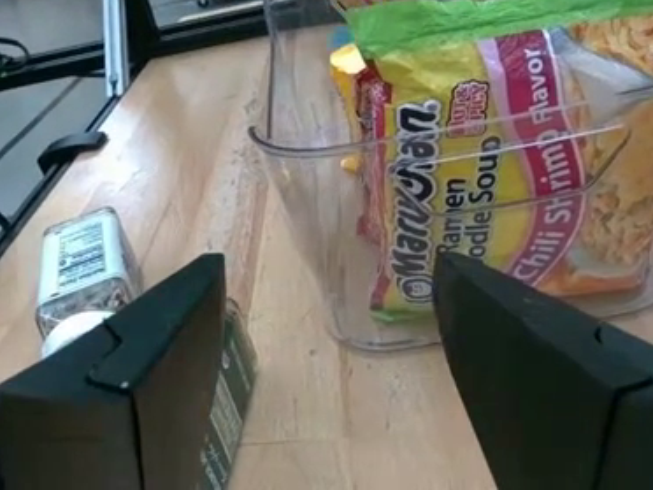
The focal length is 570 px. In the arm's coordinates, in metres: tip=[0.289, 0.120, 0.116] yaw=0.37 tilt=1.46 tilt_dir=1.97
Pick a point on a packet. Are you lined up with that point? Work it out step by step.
Packet: pixel (522, 180)
Going straight down, the gripper lands: below the picture
Gap right in the picture ≈ 0.062 m
Gap up in the picture ≈ 0.075 m
Picture right, in the arm's axes = (cos(yaw), sin(yaw)) = (cos(0.37), sin(0.37)) = (0.932, 0.362)
Picture up, in the arm's axes = (-sin(yaw), cos(yaw)) = (-0.362, 0.932)
Move = gap right × picture right + gap up × picture up = 0.062 × (0.932, 0.362) + 0.075 × (-0.362, 0.932) = (0.031, 0.092) m
Goal = tip + move = (0.289, 0.120) + (0.031, 0.092) = (0.320, 0.212) m
Length of the move = √(0.031² + 0.092²) = 0.097 m
Lined up (within 0.02 m)? 0.097 ≥ 0.02, so no
